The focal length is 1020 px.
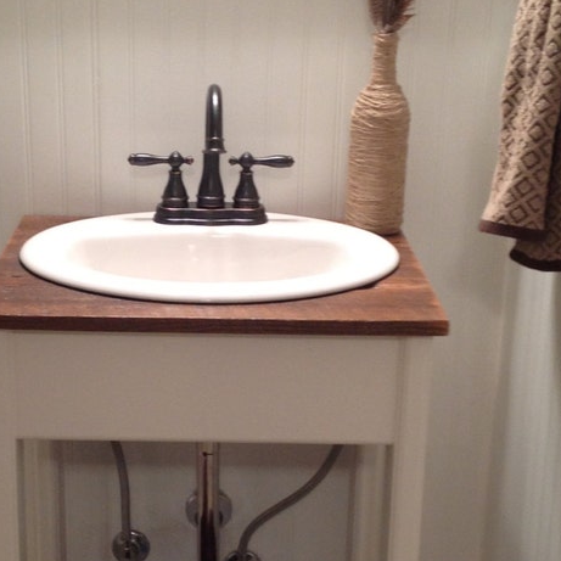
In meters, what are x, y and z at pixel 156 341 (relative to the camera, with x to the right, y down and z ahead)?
(-0.14, 0.07, 1.14)

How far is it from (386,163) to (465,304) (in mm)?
314

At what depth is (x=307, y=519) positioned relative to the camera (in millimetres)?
1705

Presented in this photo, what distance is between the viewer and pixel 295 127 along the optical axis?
5.05 ft

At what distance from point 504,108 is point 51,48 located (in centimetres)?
67

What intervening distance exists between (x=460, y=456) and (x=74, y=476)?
637 mm

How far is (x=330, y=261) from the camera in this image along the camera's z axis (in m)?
1.40

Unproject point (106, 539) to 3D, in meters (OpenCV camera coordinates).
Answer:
(-0.29, 0.44, 1.71)

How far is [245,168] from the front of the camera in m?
1.45

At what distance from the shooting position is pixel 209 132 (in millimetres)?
1400

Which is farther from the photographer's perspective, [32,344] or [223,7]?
[223,7]

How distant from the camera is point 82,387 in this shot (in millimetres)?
1154

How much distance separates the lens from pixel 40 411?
1.16m

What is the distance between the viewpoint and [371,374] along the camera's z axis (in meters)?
1.15

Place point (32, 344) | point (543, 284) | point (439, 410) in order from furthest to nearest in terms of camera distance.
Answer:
point (439, 410)
point (543, 284)
point (32, 344)

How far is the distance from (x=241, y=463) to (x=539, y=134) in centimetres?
78

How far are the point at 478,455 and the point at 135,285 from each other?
0.77m

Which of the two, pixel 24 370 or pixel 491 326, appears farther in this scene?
pixel 491 326

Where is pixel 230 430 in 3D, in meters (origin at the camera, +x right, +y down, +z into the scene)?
(-0.06, 0.17, 1.17)

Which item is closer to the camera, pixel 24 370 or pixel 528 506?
pixel 24 370

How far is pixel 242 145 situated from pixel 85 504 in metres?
0.65

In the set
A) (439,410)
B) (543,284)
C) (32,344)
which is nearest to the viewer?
(32,344)

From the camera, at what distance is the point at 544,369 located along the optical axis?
1.40 m
